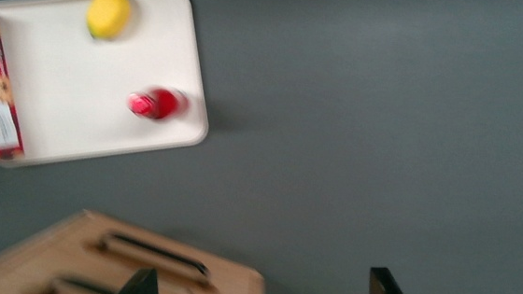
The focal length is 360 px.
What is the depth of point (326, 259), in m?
0.679
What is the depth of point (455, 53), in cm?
64.9
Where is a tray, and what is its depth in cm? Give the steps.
Pixel: (91, 84)
Edge pixels: (11, 83), (198, 60)
Size in pixels = √((198 − 11)² + (83 − 60)²) = 188 px
True size ≈ 31.7 cm
Distance from the camera = focal length × true size ÷ size in pixels = 360 × 31.7 ÷ 188 = 60.7 cm
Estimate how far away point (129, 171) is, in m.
0.635
